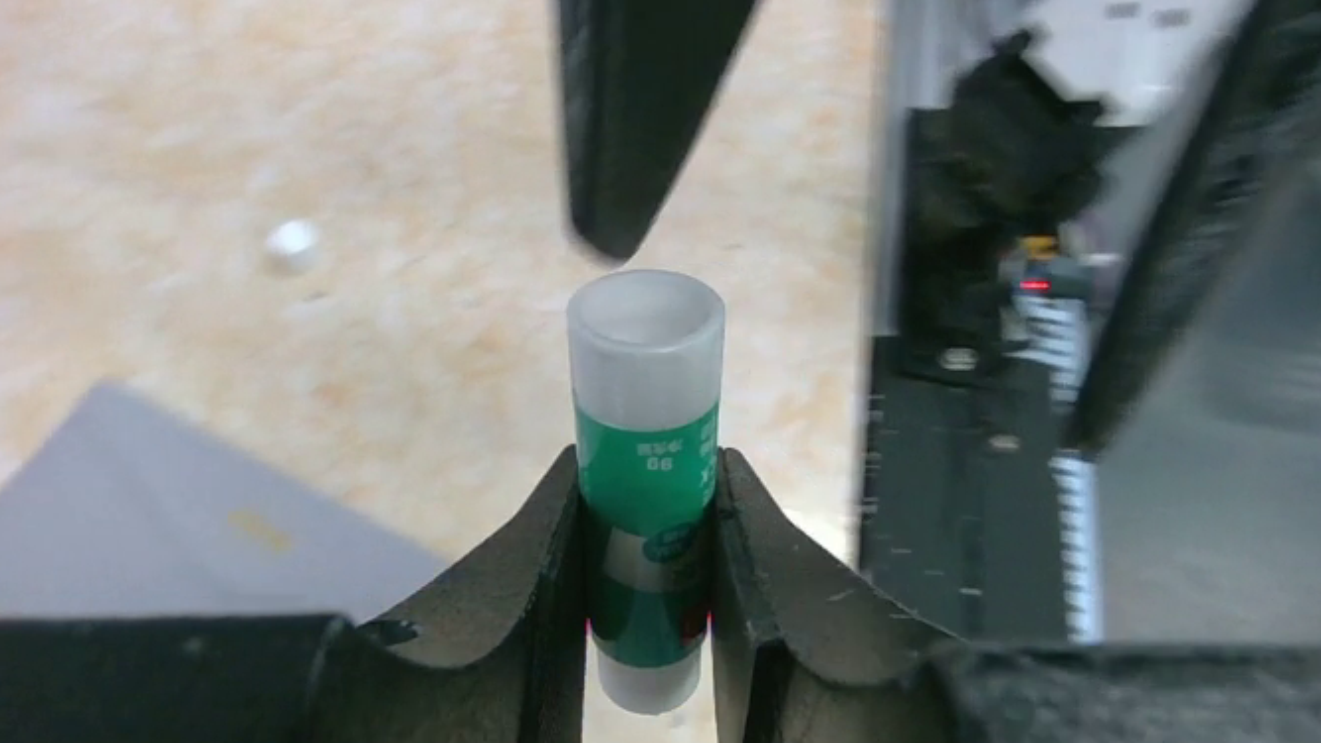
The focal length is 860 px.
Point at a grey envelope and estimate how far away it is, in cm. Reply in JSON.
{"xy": [141, 524], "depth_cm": 39.1}
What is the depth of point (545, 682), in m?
0.080
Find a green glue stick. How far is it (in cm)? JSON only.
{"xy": [648, 316], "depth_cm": 10.6}
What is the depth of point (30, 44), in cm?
49.1
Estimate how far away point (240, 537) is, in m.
0.396
